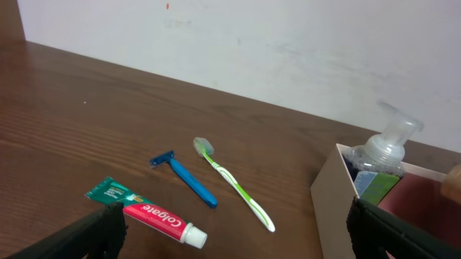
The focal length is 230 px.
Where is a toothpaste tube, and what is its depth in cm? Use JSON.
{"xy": [109, 193], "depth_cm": 27.3}
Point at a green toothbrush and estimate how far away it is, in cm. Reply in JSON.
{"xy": [202, 146], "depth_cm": 38.4}
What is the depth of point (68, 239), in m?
0.07
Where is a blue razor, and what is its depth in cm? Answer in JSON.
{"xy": [167, 157], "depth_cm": 34.6}
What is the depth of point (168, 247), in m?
0.25
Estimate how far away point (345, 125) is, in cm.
62.6
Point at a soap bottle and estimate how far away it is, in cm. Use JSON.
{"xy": [377, 157], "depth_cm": 28.6}
